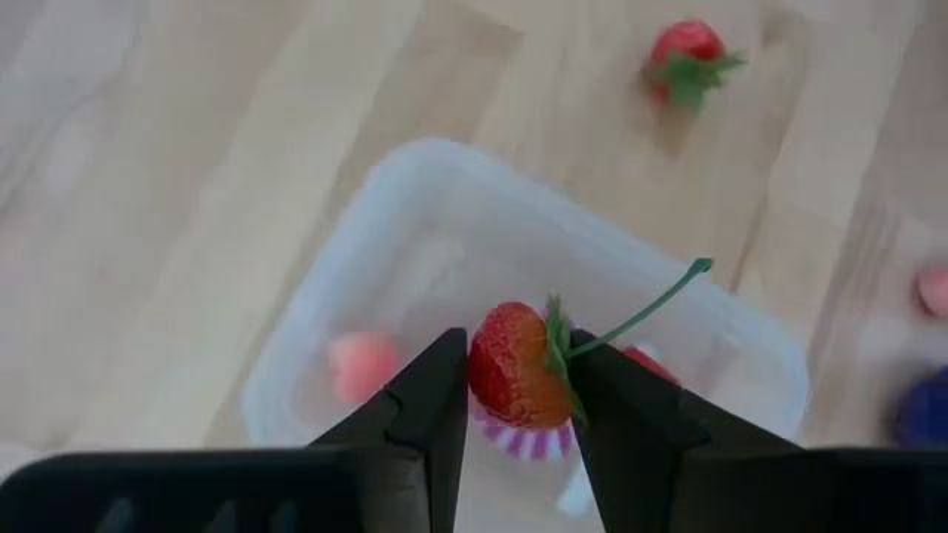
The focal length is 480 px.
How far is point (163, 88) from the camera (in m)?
0.209
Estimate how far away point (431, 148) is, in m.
0.219
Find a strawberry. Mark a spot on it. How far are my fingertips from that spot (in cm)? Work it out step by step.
Where the fingertips would meet: at (522, 354), depth ≈ 11.0 cm
Strawberry: at (689, 59), depth ≈ 21.2 cm
Forward = object depth − fingertip depth = 21.2 − 11.0 = 10.2 cm
Right of the fingertips ≈ 8.4 cm
Down from the fingertips ≈ -11.3 cm
Straight-line distance = √(forward² + right² + down²) = √(10.2² + 8.4² + (-11.3)²) = 17.4 cm
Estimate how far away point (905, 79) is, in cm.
25.1
